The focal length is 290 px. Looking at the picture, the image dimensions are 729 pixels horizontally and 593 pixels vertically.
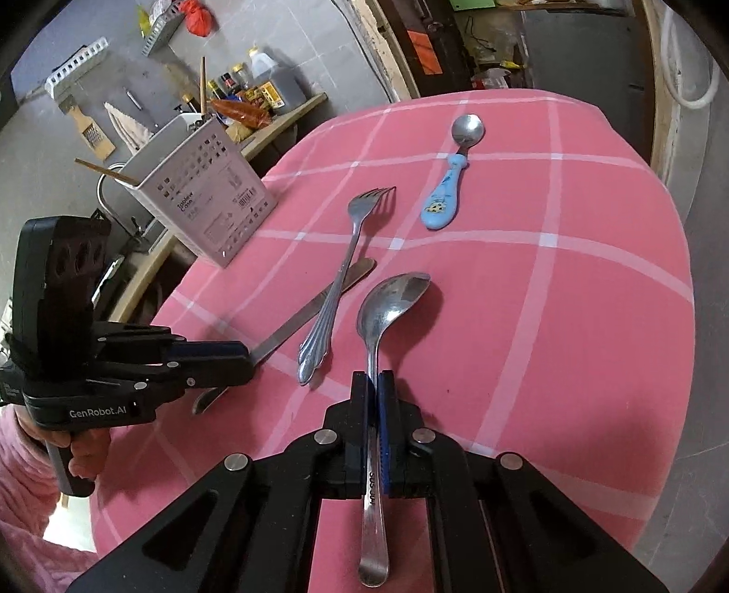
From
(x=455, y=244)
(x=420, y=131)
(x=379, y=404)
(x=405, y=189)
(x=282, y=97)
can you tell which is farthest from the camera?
(x=282, y=97)

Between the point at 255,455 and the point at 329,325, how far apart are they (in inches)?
3.53

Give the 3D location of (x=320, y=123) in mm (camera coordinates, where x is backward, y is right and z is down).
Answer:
(-812, -144, -570)

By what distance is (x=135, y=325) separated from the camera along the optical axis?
170 mm

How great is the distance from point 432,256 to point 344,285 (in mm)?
58

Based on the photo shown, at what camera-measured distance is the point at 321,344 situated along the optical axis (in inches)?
6.20

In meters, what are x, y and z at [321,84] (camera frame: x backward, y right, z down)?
(-0.679, -0.130, -0.635)

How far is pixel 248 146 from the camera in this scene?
63.0 cm

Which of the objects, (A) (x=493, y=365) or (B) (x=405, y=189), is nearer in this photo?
(A) (x=493, y=365)

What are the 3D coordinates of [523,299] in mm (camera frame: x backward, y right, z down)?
(-116, 72, 1)

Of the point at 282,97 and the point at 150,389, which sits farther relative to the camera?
the point at 282,97

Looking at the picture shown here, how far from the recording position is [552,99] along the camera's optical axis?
19.5 centimetres

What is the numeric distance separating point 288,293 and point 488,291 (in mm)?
142

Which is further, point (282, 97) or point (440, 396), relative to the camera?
point (282, 97)

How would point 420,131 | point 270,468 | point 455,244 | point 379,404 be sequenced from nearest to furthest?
1. point 270,468
2. point 379,404
3. point 455,244
4. point 420,131

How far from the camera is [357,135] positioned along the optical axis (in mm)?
323

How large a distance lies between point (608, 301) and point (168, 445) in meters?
0.290

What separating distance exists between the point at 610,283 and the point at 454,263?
0.282 feet

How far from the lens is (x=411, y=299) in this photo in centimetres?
13.0

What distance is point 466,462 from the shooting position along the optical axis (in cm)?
6.5

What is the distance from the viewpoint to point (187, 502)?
0.045 m

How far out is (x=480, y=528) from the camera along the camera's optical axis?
4.2 cm

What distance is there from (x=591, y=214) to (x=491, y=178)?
0.273 feet
